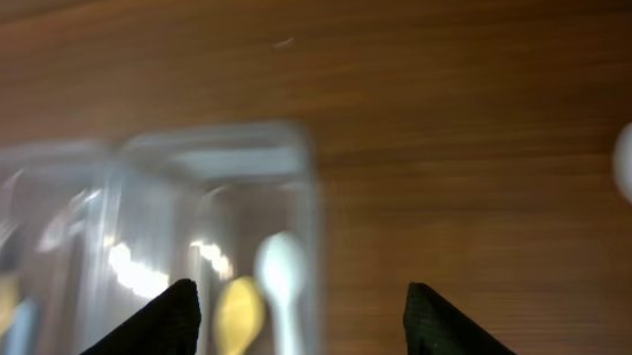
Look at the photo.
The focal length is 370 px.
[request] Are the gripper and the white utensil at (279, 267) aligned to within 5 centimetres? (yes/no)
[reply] No
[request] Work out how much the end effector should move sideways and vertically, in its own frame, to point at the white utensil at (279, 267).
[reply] Left by 1.8 centimetres, down by 13.0 centimetres
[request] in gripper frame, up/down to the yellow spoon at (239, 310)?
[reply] Down by 15.9 centimetres
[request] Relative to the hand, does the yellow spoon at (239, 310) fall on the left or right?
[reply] Left
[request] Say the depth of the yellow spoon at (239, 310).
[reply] 29.6 centimetres
